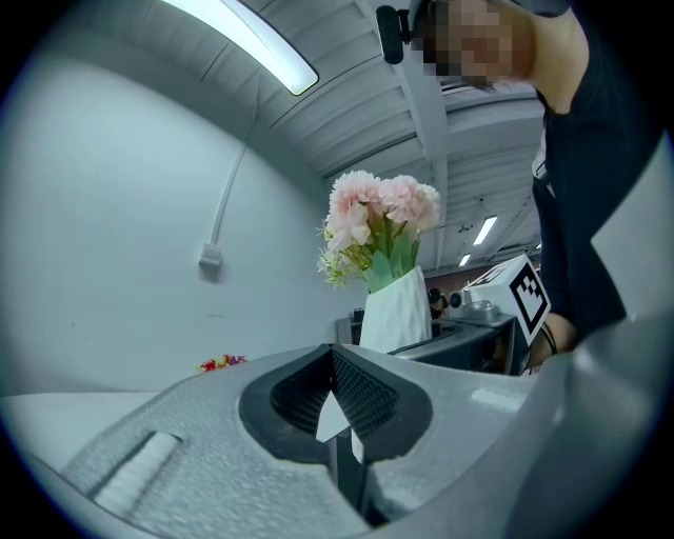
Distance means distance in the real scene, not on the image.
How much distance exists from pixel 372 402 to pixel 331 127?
1.676 meters

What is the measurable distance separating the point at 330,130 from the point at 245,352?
1.823m

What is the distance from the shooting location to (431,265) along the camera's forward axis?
117.69 inches

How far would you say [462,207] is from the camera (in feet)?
6.374

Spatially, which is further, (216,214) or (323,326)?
(323,326)

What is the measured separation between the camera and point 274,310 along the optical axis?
994 mm

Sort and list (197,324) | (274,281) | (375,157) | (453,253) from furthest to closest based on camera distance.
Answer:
1. (453,253)
2. (375,157)
3. (274,281)
4. (197,324)

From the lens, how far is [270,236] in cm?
105.9

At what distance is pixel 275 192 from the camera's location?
1.134 metres

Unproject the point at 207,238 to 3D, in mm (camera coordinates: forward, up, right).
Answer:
(759, 173, -737)

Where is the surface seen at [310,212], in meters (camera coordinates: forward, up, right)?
(1.371, 0.508, -0.237)

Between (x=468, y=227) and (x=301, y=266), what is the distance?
291.5cm

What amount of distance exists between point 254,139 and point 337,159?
0.815 m

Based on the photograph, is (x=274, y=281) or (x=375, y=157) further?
(x=375, y=157)

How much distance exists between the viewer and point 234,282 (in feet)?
2.760

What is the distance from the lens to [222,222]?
2.730 ft

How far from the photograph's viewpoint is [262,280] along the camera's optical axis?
3.193ft
